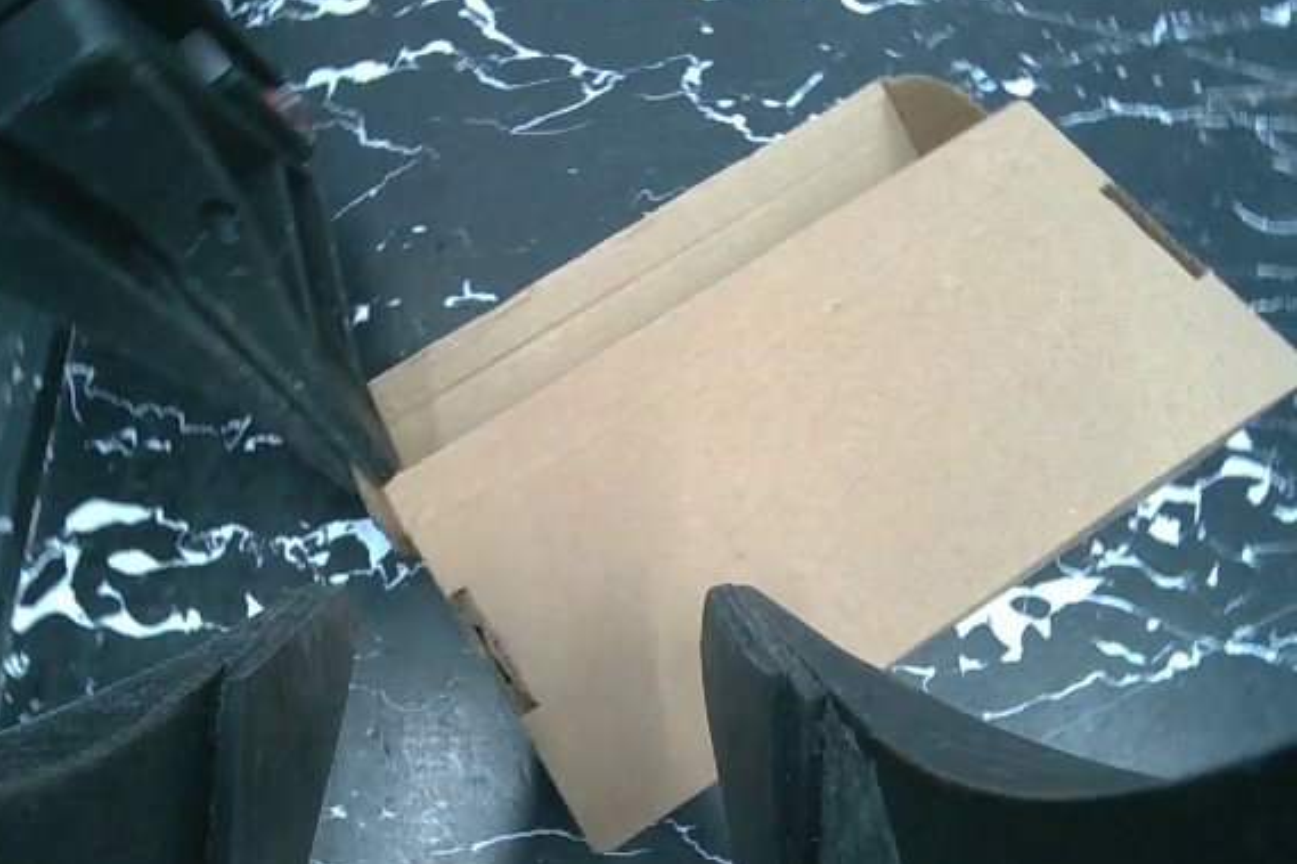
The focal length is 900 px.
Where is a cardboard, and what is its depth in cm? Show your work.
Position in the image: (944, 356)
Opposite edges: (472, 630), (1123, 197)
Size in pixels = √((1123 - 472)² + (630 - 197)²) = 782 px
Real size ≈ 17.8 cm
Depth = focal length × real size / size in pixels = 900 × 17.8 / 782 = 20.5 cm
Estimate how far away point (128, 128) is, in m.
0.148
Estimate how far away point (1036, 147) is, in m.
0.211
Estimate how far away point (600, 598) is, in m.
0.188
